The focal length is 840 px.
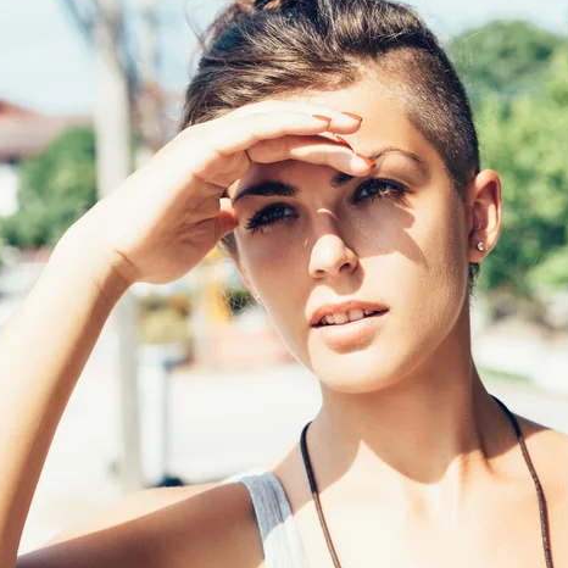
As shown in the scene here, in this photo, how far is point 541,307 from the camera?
36.4 ft

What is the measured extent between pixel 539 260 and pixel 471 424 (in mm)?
9221

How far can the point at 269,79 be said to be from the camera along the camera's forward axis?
140 cm

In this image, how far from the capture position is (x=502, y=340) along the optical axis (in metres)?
12.8

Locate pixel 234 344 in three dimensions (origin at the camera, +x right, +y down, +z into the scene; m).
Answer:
(-0.81, 0.99, 13.83)

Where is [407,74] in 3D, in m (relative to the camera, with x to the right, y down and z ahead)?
(0.22, -0.37, 1.47)

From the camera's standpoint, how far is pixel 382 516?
144cm

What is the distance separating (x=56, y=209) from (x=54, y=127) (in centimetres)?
1137

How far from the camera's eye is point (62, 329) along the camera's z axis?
4.04ft

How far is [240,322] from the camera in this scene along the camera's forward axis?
47.4 ft

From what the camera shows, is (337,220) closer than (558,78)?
Yes

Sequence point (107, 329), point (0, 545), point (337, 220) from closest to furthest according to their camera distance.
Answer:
point (0, 545) → point (337, 220) → point (107, 329)

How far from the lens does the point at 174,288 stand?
57.5ft

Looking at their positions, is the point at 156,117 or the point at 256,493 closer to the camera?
the point at 256,493

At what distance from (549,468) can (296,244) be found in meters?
0.64

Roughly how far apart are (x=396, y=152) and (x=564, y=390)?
32.0 ft

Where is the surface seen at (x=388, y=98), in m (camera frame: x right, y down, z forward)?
(0.18, -0.31, 1.40)

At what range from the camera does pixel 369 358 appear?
130 centimetres

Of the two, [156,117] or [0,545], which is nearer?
[0,545]

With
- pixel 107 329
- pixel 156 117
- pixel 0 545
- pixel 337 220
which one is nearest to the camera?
pixel 0 545

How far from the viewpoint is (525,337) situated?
40.8 ft

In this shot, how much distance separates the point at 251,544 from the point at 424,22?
1.00 meters

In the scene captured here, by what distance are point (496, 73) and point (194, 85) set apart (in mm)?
36010
